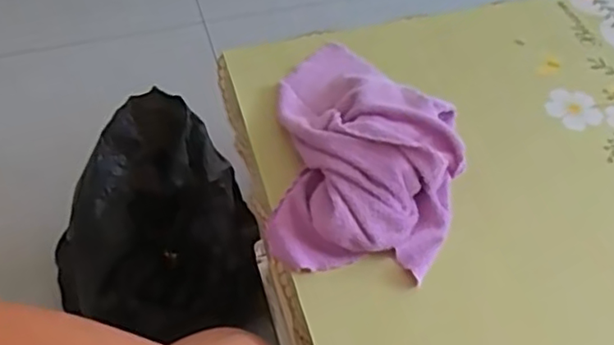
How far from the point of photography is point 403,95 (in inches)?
23.90

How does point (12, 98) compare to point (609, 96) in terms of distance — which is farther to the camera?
point (12, 98)

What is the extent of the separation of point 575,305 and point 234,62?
403 millimetres

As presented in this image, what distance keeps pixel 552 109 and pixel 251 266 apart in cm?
53.1

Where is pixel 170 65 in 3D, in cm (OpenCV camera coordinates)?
(-32.8, -25.7, 152.9)

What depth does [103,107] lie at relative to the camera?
60.11 inches

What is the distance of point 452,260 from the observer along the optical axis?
519 millimetres

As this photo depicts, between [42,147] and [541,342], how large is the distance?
1.349 meters

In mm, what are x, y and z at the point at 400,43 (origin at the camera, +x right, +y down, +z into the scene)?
(106, -147, 725)

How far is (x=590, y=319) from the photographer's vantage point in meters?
0.496

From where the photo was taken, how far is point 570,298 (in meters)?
0.507

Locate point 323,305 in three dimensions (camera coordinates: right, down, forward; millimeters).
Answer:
(13, 101, 486)

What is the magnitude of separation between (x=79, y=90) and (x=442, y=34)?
1061mm

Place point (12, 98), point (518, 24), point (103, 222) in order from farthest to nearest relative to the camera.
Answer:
point (12, 98)
point (103, 222)
point (518, 24)

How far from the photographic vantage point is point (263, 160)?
0.638 meters

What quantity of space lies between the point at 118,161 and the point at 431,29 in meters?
0.529

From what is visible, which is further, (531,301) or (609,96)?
(609,96)

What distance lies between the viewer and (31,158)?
1.558m

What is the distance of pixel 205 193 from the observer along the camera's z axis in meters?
0.887

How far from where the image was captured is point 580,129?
2.052ft

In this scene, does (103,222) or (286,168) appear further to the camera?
(103,222)

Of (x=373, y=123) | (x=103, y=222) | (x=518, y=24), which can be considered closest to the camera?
(x=373, y=123)

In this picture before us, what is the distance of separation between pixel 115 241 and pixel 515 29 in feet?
2.059
